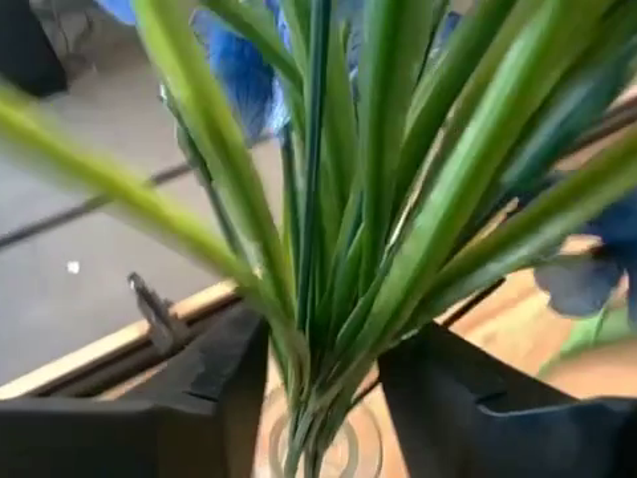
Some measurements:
the spot at pixel <143, 262> camera range: 1.60 m
foreground pick, the spot at pixel <23, 43> vs the spot at pixel <154, 266>: The spot at pixel <154, 266>
proximity winner the spot at pixel <435, 231> vs the spot at pixel <546, 306>: The spot at pixel <435, 231>
